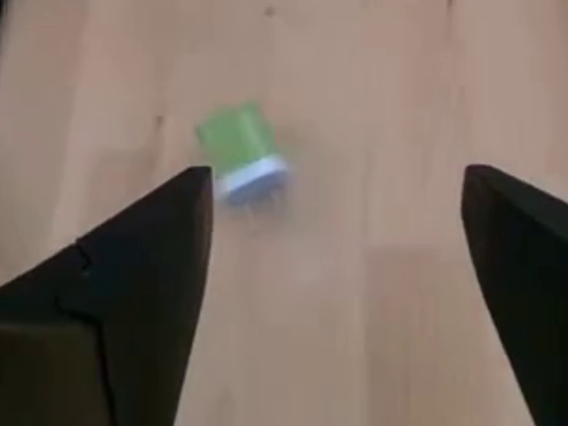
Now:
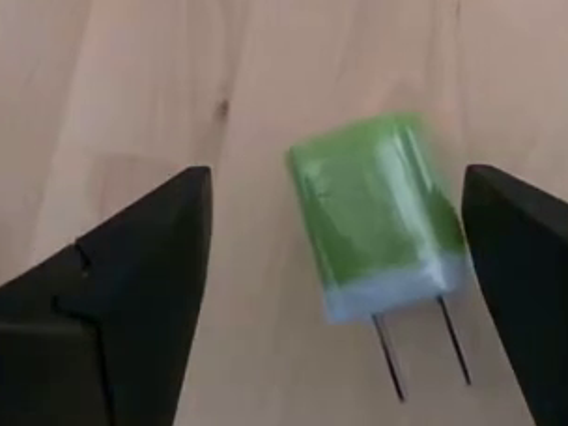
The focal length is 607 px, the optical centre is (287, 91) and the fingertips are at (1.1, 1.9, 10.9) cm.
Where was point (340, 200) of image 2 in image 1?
[222, 141]
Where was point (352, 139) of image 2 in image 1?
[226, 115]
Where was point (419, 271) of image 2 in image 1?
[258, 164]
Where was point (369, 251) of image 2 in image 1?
[235, 158]
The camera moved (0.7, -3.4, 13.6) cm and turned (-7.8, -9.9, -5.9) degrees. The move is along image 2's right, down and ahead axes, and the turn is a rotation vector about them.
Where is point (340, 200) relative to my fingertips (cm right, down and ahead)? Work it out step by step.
In image 1: (222, 141)
Lens distortion: small
With the camera's turn undone = (222, 141) rotated by (7.8, 9.9, 5.9) degrees = (327, 57)
Disparity in y = 57 - 200 = -143 px
Pixels from centre = 57 - 91 = -34 px
Depth = (focal length · move down - pixels from centre · move ahead) / disparity = (607 · (-3.4) - (-34) · 13.6) / (-143) = (-2063.8 - (-462.4)) / (-143) = -1601.4 / (-143) = 11.2 cm
Right of the camera = (x - centre x) · depth / focal length = (340 - 287) · 11.2 / 607 = 1.0 cm
Down from the camera = (y - centre y) · depth / focal length = (200 - 91) · 11.2 / 607 = 2.0 cm
Offset = (right, down, depth) - fingertips = (1.0, 2.0, 11.2) - (1.1, 1.9, 10.9) = (-0.1, 0.1, 0.3) cm
Between the fingers? yes
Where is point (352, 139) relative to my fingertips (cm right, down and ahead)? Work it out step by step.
In image 1: (226, 115)
Lens distortion: small
With the camera's turn undone = (226, 115) rotated by (7.8, 9.9, 5.9) degrees = (333, 31)
Disparity in y = 31 - 139 = -108 px
Pixels from centre = 31 - 91 = -60 px
Depth = (focal length · move down - pixels from centre · move ahead) / disparity = (607 · (-3.4) - (-60) · 13.6) / (-108) = (-2063.8 - (-816)) / (-108) = -1247.8 / (-108) = 11.6 cm
Right of the camera = (x - centre x) · depth / focal length = (352 - 287) · 11.6 / 607 = 1.2 cm
Down from the camera = (y - centre y) · depth / focal length = (139 - 91) · 11.6 / 607 = 0.9 cm
Offset = (right, down, depth) - fingertips = (1.2, 0.9, 11.6) - (1.1, 1.9, 10.9) = (0.1, -1.0, 0.7) cm
Between the fingers? maybe
